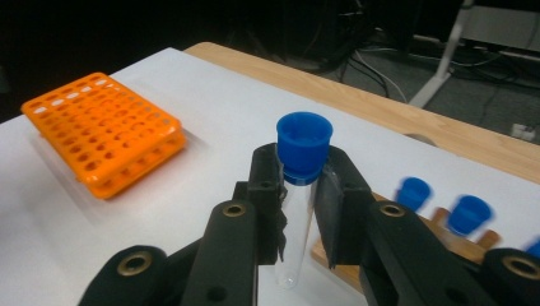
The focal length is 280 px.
> Relative to the orange rack at (113,137), is the camera's pointing error a leftward one?
(A) yes
(B) no
(B) no
> Would a gripper entering from the left border of the photo reach the orange rack at (113,137) sooner than one entering from the right border?
(A) yes
(B) no
(A) yes
